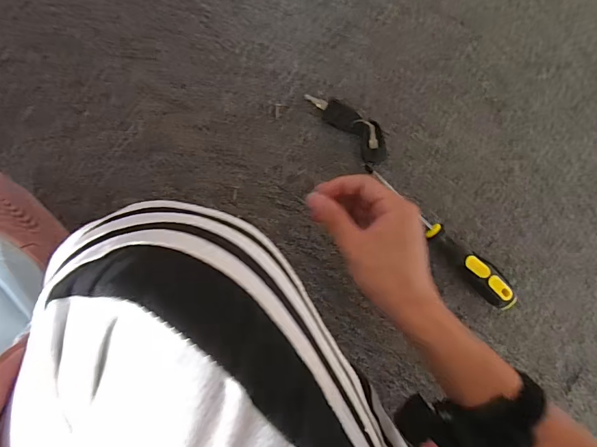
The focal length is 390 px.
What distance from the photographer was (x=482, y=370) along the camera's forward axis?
0.908 ft

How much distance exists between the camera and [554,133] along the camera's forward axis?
1.483 ft

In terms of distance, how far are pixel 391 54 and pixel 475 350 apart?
304 millimetres

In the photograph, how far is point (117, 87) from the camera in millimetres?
367

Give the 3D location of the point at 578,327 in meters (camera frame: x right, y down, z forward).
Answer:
(0.309, 0.116, 0.448)

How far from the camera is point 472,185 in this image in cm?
43.3

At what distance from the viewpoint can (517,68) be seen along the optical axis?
0.445 meters

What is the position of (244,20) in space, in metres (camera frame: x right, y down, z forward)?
(-0.055, -0.205, 0.395)

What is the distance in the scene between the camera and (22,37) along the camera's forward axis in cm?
35.4

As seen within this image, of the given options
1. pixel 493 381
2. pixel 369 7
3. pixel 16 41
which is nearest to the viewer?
pixel 493 381

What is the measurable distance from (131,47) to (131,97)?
0.048 m

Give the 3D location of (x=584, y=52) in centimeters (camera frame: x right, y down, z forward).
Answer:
(32.3, -19.4, 45.8)

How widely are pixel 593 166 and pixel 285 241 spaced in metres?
0.362

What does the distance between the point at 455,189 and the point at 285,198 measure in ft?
0.607

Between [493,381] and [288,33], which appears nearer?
[493,381]

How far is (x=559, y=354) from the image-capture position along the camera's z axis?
1.460ft

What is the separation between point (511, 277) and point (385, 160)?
18.9 cm

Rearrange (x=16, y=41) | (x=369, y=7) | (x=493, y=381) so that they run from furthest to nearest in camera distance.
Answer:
(x=369, y=7) → (x=16, y=41) → (x=493, y=381)

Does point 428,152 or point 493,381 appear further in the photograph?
point 428,152

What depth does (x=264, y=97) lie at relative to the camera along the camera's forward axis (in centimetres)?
39.5

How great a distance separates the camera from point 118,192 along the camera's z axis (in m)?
0.362

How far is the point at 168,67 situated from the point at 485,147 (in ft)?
1.124
